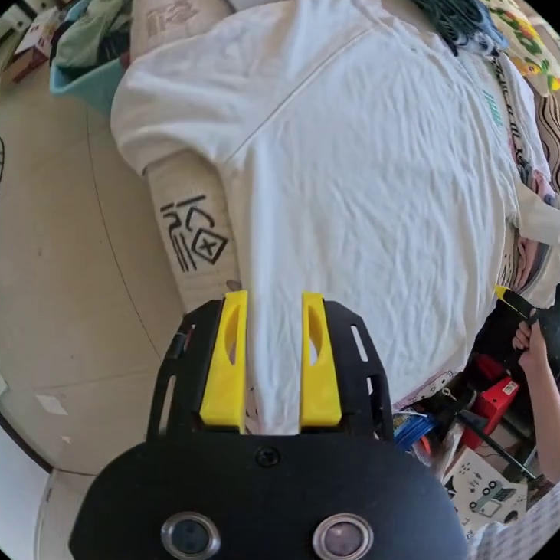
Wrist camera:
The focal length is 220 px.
Of the two, the point at x=204, y=378 and the point at x=168, y=221, the farther is the point at x=168, y=221.
Of the two, the point at x=424, y=402 and the point at x=284, y=394, the farther is the point at x=424, y=402.
Of the two, the point at x=409, y=214 and the point at x=185, y=196, the farther is the point at x=409, y=214.
From the viewpoint of this photo, the point at x=200, y=216 is 19.5 cm away.
A string stretched from the point at x=284, y=394 to the point at x=185, y=196 would measure 25.7 cm.
